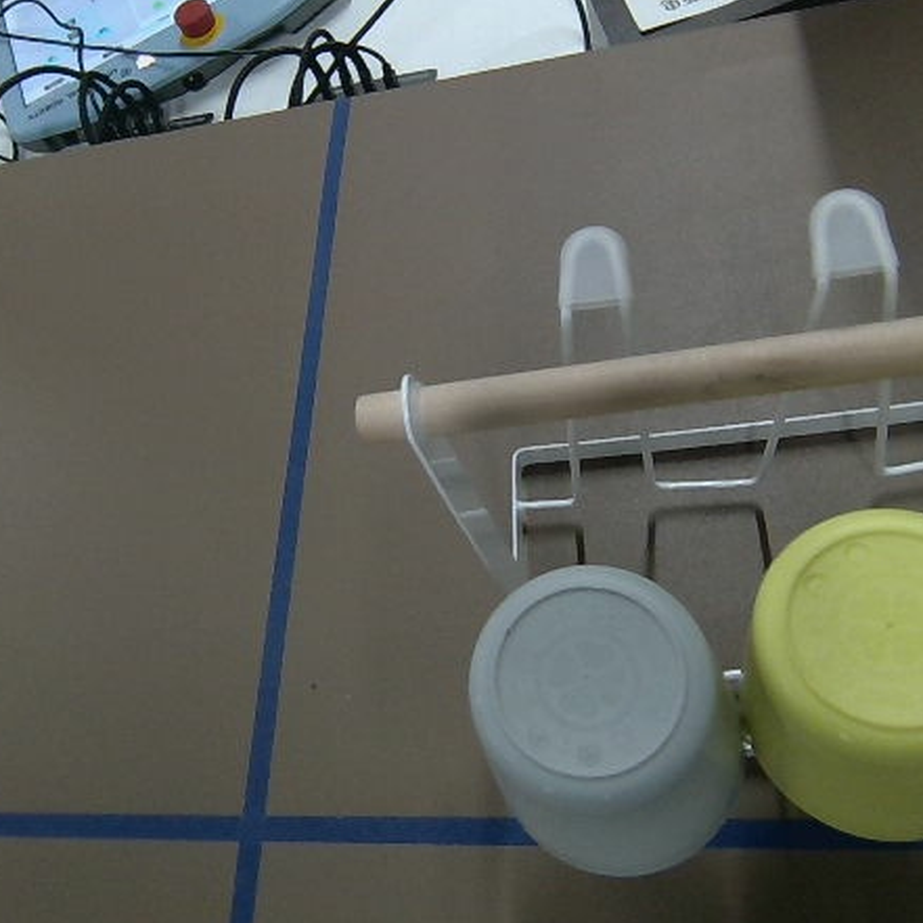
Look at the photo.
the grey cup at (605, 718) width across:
5.6 cm
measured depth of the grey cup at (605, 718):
21.6 cm
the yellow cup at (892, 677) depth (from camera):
20.3 cm
